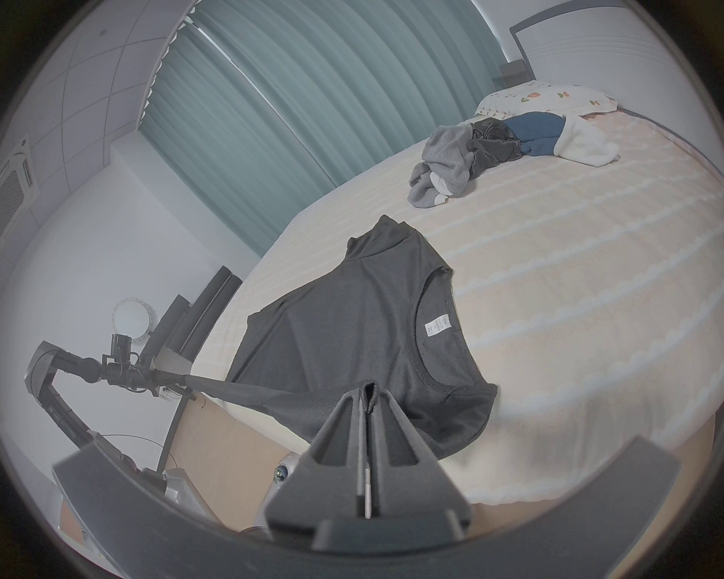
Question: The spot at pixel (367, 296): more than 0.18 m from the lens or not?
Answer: Yep

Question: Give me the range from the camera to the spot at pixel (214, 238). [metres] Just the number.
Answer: 2.186

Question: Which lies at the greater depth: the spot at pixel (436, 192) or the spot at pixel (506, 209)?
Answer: spot at pixel (436, 192)

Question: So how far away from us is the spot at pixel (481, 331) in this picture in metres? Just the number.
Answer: 0.192

